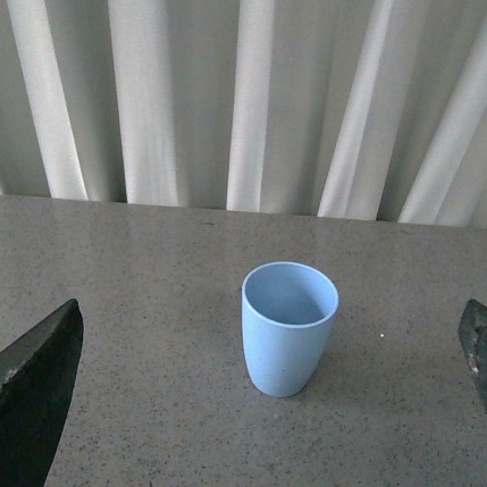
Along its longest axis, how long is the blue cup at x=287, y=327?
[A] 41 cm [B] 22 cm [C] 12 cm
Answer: C
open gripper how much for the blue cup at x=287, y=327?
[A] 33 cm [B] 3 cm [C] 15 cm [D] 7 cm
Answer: D
